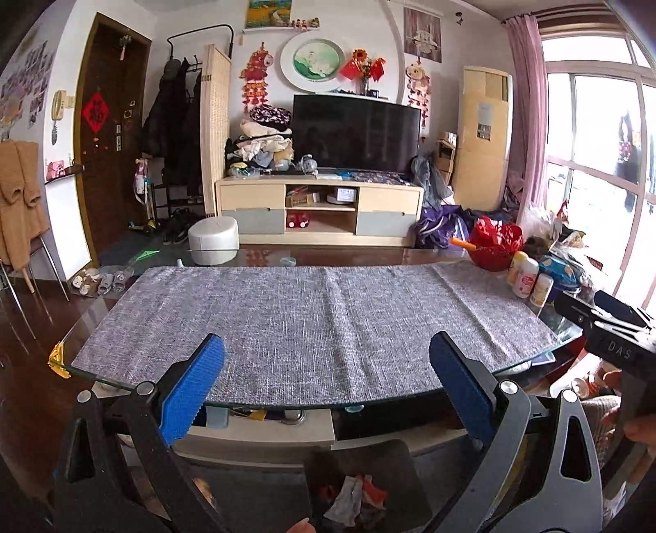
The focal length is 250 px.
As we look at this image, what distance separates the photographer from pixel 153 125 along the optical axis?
4.741ft

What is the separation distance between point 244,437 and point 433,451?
509mm

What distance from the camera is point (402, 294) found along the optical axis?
0.559m

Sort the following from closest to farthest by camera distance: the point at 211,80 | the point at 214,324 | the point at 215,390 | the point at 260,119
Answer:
the point at 215,390
the point at 214,324
the point at 211,80
the point at 260,119

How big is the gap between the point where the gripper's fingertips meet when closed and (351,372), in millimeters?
259

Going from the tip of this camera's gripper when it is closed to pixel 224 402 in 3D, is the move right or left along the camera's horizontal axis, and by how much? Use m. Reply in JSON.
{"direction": "left", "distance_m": 0.142}

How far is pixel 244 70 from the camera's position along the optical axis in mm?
1613

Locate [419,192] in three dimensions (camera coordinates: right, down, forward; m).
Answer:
(0.663, -0.527, 1.725)

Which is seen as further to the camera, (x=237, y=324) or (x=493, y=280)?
(x=493, y=280)

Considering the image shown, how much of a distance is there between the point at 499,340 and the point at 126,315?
2.566 feet

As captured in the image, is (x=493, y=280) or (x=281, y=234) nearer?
(x=493, y=280)

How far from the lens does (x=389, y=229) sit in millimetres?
1828

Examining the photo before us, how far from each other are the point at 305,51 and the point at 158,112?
134.0 cm

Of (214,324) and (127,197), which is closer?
(214,324)

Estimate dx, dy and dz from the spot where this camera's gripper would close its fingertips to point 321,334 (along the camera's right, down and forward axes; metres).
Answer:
(-0.013, 0.087, 0.299)

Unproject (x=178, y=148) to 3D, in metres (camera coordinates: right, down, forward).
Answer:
(-1.257, -0.968, 1.676)

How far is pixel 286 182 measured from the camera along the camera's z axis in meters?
1.624

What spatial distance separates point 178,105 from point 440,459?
2662 mm

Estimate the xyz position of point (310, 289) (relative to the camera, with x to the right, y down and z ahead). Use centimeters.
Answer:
(-4.0, 5.5, 55.9)

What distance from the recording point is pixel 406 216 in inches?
70.65

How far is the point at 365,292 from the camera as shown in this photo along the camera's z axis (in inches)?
22.01

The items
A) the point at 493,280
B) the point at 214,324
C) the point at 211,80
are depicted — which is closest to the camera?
the point at 214,324

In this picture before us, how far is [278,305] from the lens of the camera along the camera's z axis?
50.0 centimetres

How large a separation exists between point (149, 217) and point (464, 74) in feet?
10.012

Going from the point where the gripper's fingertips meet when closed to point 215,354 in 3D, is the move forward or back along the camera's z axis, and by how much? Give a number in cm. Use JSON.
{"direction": "back", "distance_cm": 2.9}

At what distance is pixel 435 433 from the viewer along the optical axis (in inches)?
20.43

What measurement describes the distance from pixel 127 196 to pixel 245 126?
1.345 m
